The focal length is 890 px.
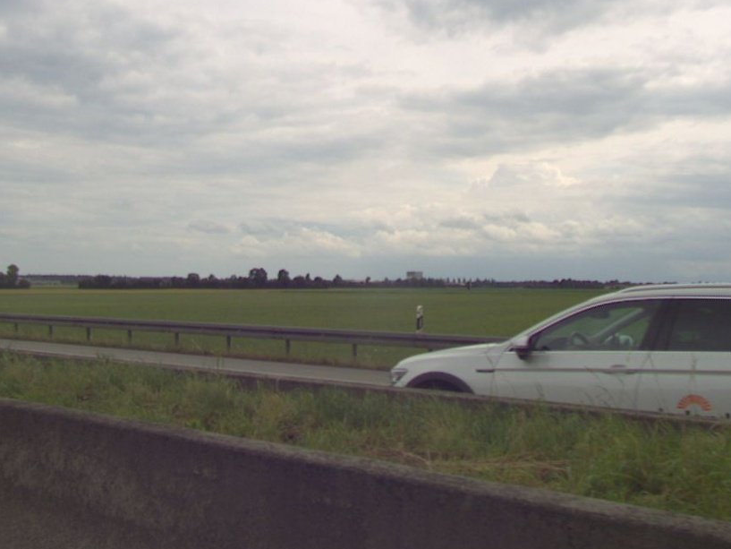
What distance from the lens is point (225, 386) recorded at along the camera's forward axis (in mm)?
14508

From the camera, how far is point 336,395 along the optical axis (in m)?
13.7

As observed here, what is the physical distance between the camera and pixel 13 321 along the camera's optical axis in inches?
749

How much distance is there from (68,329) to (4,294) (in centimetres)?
676

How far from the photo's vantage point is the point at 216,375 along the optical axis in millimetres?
16734

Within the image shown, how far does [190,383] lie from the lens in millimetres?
14864

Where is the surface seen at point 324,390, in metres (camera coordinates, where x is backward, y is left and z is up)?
(-14.19, 0.67, -1.78)

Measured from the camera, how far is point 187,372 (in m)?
17.4

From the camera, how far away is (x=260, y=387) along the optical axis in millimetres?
14667

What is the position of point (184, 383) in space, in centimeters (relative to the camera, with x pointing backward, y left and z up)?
(-1479, 305, -176)

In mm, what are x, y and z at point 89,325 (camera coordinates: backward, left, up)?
(-25427, 8088, -1431)

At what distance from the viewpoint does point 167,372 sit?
17.4 meters

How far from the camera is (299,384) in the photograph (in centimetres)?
1527
